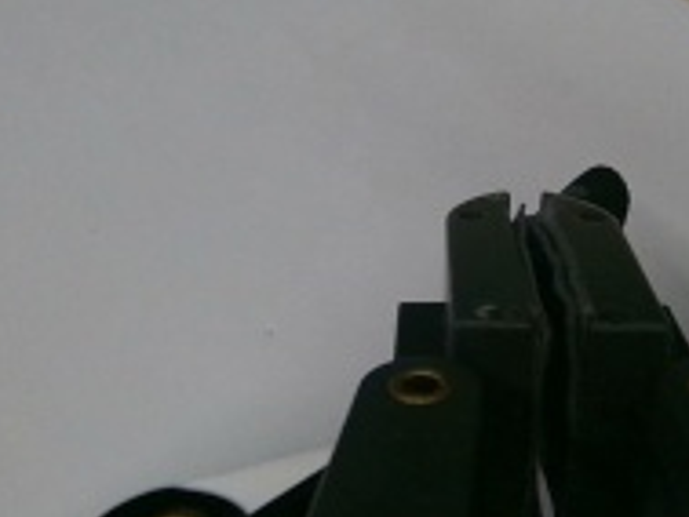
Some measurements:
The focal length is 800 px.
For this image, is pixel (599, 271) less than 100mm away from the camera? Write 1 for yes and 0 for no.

1

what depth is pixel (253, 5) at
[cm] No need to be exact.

Around 22cm.

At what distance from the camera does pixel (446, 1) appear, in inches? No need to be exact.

Around 8in.

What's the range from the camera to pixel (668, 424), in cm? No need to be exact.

Around 6cm.

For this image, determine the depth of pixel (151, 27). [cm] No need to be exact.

Around 23cm.

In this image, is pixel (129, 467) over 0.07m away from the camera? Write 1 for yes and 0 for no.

1

